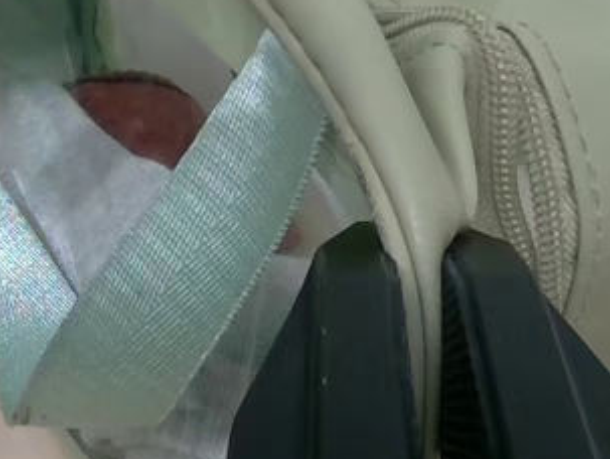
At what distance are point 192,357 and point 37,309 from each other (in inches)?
2.10

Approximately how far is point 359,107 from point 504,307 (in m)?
0.030

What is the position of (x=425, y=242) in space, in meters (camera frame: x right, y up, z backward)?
(0.013, -0.001, -0.083)

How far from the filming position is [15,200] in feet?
0.590

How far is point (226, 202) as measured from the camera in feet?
0.350

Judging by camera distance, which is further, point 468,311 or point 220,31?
point 220,31

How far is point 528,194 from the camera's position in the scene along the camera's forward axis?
0.107 metres

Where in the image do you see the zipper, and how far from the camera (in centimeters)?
[516,135], 10.7 centimeters

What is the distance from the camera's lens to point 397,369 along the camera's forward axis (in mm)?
68

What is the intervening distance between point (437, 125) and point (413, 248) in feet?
0.081

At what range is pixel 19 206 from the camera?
0.178 m

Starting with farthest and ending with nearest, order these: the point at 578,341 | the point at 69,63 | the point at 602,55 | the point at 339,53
1. the point at 69,63
2. the point at 602,55
3. the point at 339,53
4. the point at 578,341

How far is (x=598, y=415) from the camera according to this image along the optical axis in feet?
0.218

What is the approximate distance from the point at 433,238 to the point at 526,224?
2.8 centimetres

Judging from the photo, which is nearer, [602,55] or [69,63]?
[602,55]

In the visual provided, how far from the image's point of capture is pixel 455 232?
3.43 inches

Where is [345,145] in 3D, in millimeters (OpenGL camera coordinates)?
(5, 10, -93)

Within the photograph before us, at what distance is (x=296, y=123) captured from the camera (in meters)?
0.099
